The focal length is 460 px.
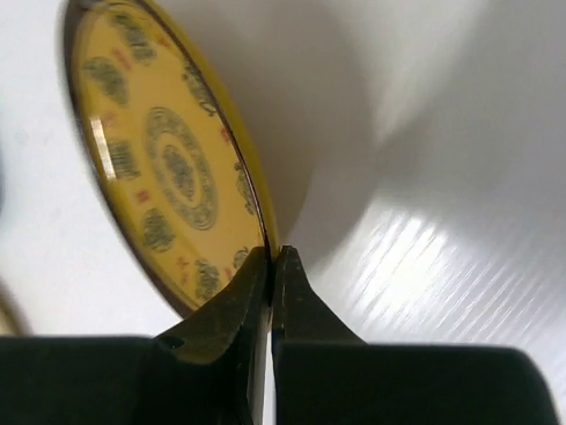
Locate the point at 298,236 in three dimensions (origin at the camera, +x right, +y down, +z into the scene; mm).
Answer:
(6, 10, 191)

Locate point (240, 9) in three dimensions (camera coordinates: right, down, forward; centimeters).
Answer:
(-1.6, -7.6, 16.9)

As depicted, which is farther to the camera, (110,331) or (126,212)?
(110,331)

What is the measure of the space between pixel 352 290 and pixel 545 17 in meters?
0.116

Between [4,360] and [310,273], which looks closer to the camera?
[4,360]

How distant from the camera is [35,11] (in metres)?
0.233

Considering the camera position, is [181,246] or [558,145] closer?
[558,145]

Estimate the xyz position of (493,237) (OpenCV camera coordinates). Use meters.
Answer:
(0.069, 0.008, 0.148)

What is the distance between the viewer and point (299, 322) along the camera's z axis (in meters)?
0.086

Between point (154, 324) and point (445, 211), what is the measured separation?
0.620ft

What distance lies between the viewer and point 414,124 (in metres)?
0.149

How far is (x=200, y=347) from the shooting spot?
0.072 m

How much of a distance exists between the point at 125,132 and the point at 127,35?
4.7 centimetres

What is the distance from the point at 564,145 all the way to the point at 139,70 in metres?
0.150

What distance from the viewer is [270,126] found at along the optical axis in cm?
18.0

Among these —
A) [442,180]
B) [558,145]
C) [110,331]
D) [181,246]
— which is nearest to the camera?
[558,145]

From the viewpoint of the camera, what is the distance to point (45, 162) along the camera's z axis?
276mm

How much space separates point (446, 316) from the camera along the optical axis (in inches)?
6.57

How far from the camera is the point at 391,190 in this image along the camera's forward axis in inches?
6.35

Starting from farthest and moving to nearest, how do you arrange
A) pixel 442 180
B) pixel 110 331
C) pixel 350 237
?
pixel 110 331, pixel 350 237, pixel 442 180

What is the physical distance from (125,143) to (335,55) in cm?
10.6

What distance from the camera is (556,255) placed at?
0.455 feet

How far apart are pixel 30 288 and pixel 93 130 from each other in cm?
19.2
